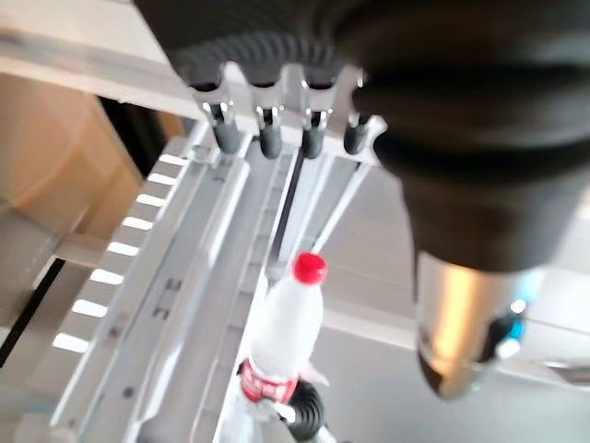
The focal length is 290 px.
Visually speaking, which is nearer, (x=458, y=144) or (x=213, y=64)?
(x=458, y=144)

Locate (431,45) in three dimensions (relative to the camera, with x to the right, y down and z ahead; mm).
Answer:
(23, -33, 50)

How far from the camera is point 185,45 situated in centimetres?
7.5

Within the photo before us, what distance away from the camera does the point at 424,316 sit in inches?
3.40

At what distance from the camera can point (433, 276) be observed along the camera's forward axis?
0.077 m

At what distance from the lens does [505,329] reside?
78 millimetres

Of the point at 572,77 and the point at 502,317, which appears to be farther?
the point at 502,317

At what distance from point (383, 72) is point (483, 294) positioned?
5.8 cm

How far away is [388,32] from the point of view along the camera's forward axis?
53mm

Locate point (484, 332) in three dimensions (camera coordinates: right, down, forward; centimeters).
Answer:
(5.0, 2.6, 7.9)

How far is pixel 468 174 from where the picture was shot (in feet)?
0.191

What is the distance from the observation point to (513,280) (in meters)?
0.071

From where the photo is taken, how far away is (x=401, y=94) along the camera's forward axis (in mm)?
57

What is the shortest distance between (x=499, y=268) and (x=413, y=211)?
2.4cm

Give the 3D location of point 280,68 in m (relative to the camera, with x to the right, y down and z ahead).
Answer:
(-0.006, -0.052, 0.089)

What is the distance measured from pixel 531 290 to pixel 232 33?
0.329 feet

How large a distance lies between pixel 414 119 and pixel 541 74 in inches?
0.80

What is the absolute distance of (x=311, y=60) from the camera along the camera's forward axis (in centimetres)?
7.9

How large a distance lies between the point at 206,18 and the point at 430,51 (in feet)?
0.170

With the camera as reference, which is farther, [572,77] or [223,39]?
[223,39]
